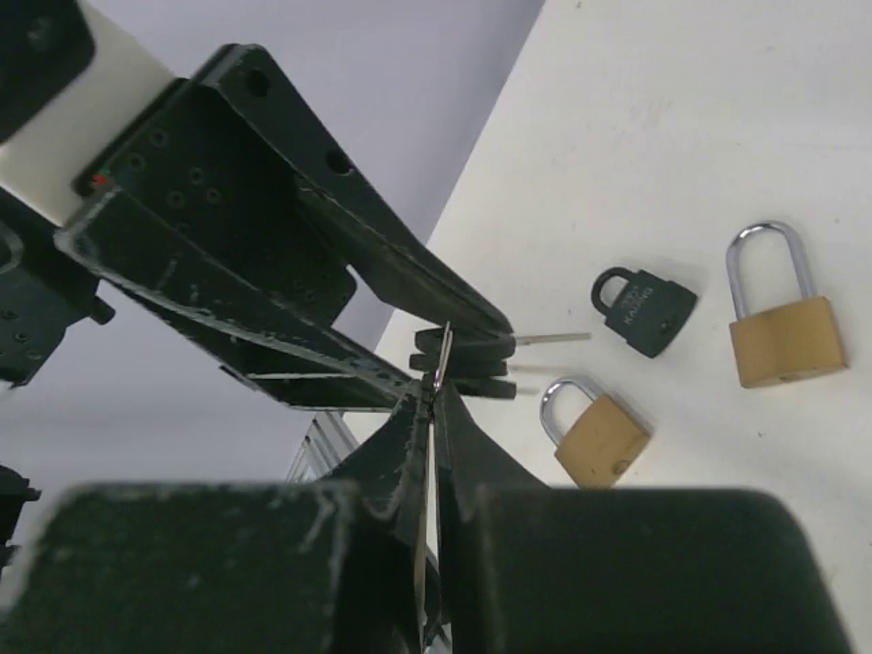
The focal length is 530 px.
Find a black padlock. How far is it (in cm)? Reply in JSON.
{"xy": [651, 307], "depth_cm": 39.2}
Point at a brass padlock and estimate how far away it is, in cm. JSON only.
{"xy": [792, 341], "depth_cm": 31.8}
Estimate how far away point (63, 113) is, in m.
0.148
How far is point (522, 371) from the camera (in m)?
0.509
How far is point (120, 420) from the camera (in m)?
0.688
